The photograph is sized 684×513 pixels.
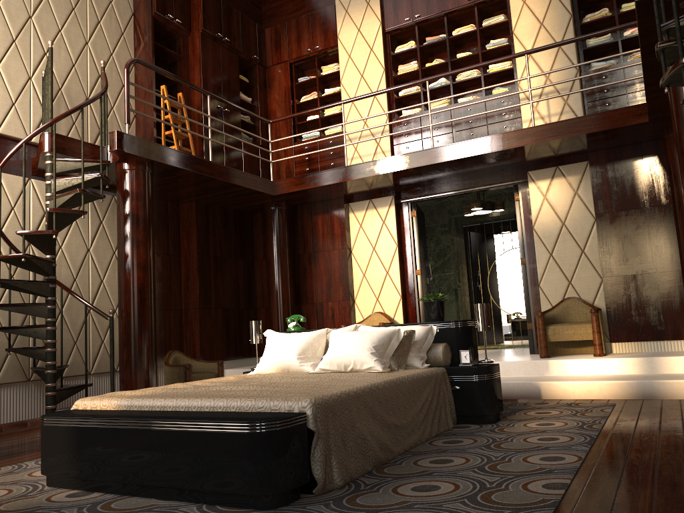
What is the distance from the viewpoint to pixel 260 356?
7.42m

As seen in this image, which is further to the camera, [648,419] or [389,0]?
[389,0]

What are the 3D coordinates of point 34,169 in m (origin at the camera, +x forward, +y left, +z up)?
(5.36, 2.78, 0.79)

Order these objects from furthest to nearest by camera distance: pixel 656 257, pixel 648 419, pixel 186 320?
pixel 186 320, pixel 656 257, pixel 648 419

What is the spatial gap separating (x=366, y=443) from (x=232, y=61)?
5877 millimetres

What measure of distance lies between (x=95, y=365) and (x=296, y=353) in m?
2.78

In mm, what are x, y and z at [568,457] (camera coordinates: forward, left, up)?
(2682, -1024, -912)

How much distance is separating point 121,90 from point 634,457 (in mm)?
5800

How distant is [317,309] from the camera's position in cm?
707

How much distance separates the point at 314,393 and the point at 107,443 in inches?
35.9

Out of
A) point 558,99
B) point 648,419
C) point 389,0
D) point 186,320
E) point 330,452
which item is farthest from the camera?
point 389,0

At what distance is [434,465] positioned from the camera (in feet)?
8.86

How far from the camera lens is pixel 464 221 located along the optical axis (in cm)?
836

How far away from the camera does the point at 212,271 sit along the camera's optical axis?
22.4 feet

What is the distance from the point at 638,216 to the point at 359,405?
4.01 metres

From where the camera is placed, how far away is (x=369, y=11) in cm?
716

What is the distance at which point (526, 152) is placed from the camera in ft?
18.4

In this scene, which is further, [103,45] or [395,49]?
[395,49]

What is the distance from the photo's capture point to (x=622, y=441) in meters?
2.98

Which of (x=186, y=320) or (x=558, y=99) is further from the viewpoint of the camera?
(x=186, y=320)

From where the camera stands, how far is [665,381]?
4308 millimetres

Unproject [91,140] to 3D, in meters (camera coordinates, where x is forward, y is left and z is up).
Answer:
(5.86, 2.48, 1.15)

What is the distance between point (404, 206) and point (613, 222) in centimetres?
226
